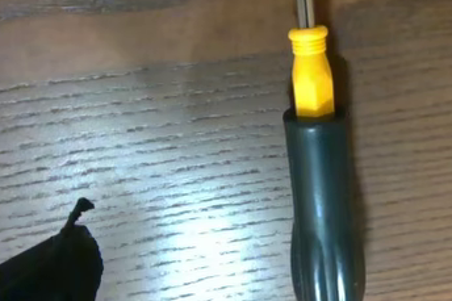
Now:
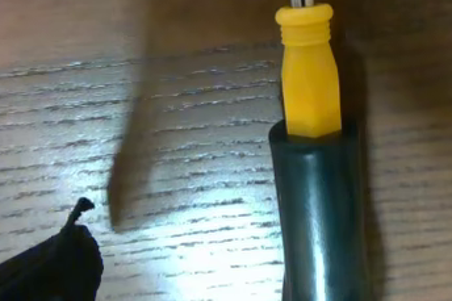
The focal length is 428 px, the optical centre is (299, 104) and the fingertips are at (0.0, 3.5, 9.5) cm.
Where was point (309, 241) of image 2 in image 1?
[312, 190]
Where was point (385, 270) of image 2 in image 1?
[366, 222]
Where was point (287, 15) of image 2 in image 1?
[296, 33]
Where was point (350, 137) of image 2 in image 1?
[340, 118]
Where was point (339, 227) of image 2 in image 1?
[334, 181]
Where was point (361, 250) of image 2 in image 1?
[349, 199]
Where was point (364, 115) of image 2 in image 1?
[349, 104]
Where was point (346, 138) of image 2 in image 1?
[337, 118]
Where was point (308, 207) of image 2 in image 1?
[311, 166]
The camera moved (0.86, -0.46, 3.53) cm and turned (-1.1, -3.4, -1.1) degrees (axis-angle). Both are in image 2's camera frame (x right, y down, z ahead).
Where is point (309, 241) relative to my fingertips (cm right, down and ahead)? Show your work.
Same point in image 1: (312, 190)
Lens distortion: small
Without the rotation = (312, 190) rotated by (1.1, 3.4, 1.1) degrees = (336, 182)
Parallax in y = 182 - 241 = -59 px
Pixels from centre = 182 - 104 = 78 px
Depth = (focal length * move down - pixels from centre * move ahead) / parallax = (428 * (-0.46) - 78 * 3.53) / (-59) = (-196.88 - 275.34) / (-59) = -472.22 / (-59) = 8.0 cm
Right of the camera = (x - centre x) * depth / focal length = (309 - 299) * 8.0 / 428 = 0.2 cm
Down from the camera = (y - centre y) * depth / focal length = (241 - 104) * 8.0 / 428 = 2.6 cm
From the fingertips = (right, down, depth) - fingertips = (0.2, 2.6, 8.0) - (0.0, 3.5, 9.5) = (0.2, -0.9, -1.5) cm
Between the fingers? maybe
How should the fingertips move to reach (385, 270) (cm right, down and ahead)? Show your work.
Same point in image 1: (366, 222)
Lens distortion: small
Without the rotation = (366, 222) rotated by (1.1, 3.4, 1.1) degrees = (390, 216)
Parallax in y = 216 - 270 = -54 px
Pixels from centre = 216 - 104 = 112 px
Depth = (focal length * move down - pixels from centre * move ahead) / parallax = (428 * (-0.46) - 112 * 3.53) / (-54) = (-196.88 - 395.36) / (-54) = -592.24 / (-54) = 11.0 cm
Right of the camera = (x - centre x) * depth / focal length = (385 - 299) * 11.0 / 428 = 2.2 cm
Down from the camera = (y - centre y) * depth / focal length = (270 - 104) * 11.0 / 428 = 4.3 cm
From the fingertips = (right, down, depth) - fingertips = (2.2, 4.3, 11.0) - (0.0, 3.5, 9.5) = (2.2, 0.8, 1.5) cm
Between the fingers? maybe
